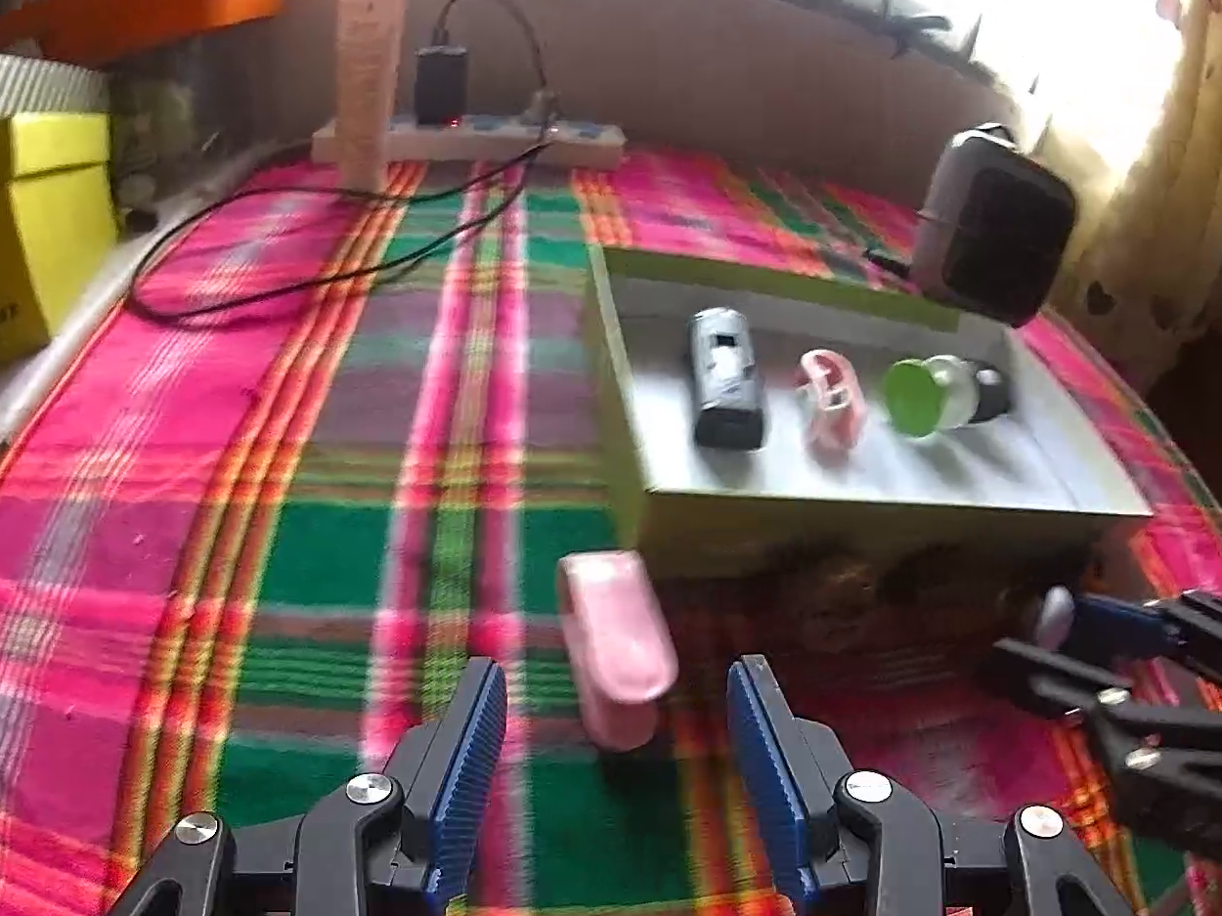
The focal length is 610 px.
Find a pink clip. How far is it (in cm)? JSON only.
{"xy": [613, 628], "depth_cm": 13.2}
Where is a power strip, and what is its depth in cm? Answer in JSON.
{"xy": [482, 138], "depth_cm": 38.9}
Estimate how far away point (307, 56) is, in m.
0.40
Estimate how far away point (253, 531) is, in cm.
15.7
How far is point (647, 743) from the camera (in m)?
0.14
